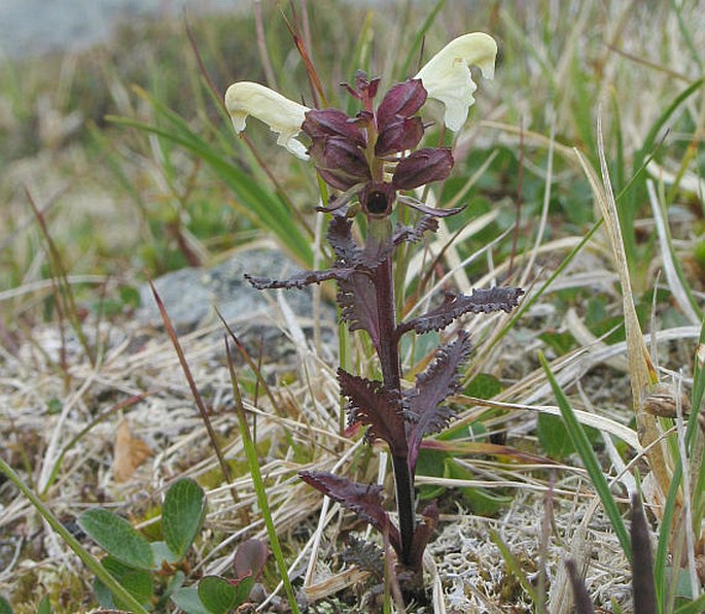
> Work out how far the green grass blade at (x=259, y=482) is from the camera's viewpoint.
(A) 12.7 centimetres (B) 56.5 centimetres (C) 20.9 centimetres (D) 34.4 centimetres
(C) 20.9 centimetres
> Is the flowering plant at less than 10 centimetres from the camera?
(A) Yes (B) No
(B) No
> Tell me which of the plant stem at (x=395, y=384) and the spot at pixel (x=280, y=506) sits nearer to the lens.
(A) the spot at pixel (x=280, y=506) (B) the plant stem at (x=395, y=384)
(B) the plant stem at (x=395, y=384)
> Where along the depth axis is the dead grass blade at (x=630, y=316), counting from the camera?
(A) 22.9 centimetres (B) 37.8 centimetres (C) 8.4 centimetres (D) 13.9 centimetres
(A) 22.9 centimetres
> From this vantage point, how far off is the gray rock at (x=228, y=296)?
(A) 37.1 centimetres (B) 12.5 centimetres (C) 21.5 centimetres
(A) 37.1 centimetres
